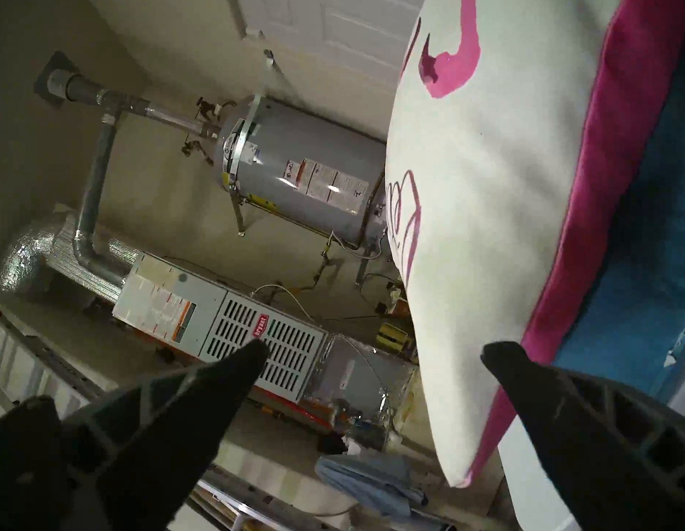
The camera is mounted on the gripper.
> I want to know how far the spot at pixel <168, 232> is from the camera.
2.48 m
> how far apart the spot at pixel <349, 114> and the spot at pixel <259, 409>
1.79 m
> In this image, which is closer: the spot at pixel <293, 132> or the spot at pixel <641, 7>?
The spot at pixel <641, 7>
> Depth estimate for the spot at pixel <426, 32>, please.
0.20 m
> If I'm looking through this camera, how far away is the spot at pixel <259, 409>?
2.03 m
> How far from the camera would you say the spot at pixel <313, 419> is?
1.85 m
